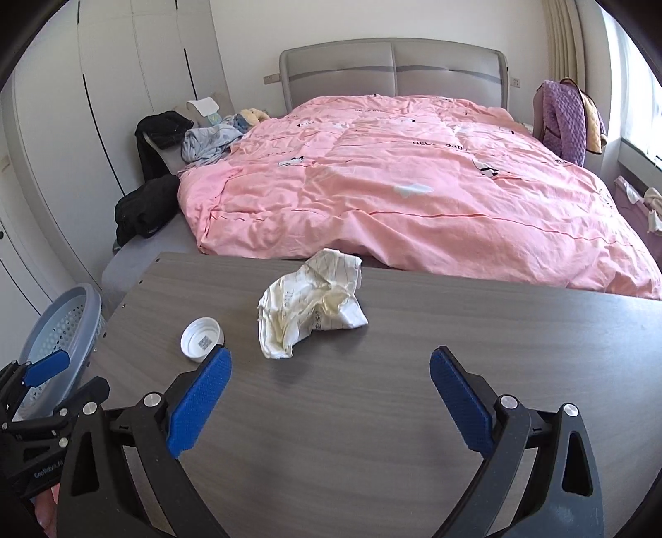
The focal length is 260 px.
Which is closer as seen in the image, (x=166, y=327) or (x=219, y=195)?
(x=166, y=327)

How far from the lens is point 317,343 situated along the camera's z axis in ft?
0.61

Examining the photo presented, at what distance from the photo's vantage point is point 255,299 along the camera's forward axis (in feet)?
0.73

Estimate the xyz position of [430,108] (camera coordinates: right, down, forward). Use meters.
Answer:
(0.653, -1.114, 1.317)

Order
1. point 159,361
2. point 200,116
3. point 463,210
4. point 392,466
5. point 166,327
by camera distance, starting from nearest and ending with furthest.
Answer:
point 392,466
point 159,361
point 166,327
point 463,210
point 200,116

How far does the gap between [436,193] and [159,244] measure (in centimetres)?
71.7

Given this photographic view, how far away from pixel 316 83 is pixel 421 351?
2172 millimetres

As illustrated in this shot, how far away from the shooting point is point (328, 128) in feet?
3.32

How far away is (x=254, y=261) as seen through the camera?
0.858 ft

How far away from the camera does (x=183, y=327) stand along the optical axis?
0.21 metres

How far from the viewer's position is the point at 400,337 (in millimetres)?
179

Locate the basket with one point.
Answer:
[62,323]

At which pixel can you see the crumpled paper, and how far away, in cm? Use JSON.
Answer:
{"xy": [310, 311], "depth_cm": 16.7}

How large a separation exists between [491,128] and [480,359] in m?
1.36

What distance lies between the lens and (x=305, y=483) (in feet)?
0.37

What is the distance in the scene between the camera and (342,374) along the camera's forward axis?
0.542 ft

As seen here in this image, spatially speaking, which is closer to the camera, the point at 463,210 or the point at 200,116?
the point at 463,210

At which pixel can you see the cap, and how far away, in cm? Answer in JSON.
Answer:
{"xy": [203, 339], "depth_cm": 19.7}

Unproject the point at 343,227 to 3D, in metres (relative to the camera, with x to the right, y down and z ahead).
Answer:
(0.020, -0.083, 0.416)

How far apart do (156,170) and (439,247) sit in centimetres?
168.5
